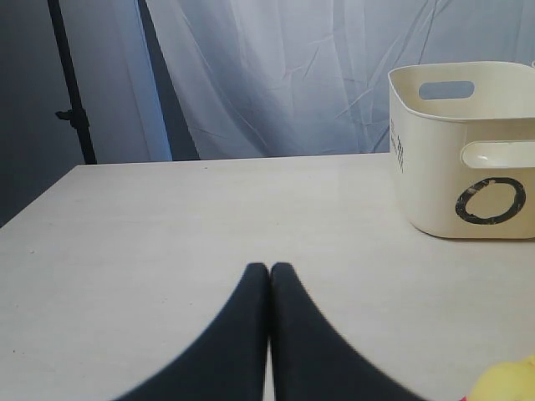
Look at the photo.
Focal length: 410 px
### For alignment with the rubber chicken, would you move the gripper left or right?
right

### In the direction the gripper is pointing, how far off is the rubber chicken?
0.081 m

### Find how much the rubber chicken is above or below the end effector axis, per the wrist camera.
0.118 m down

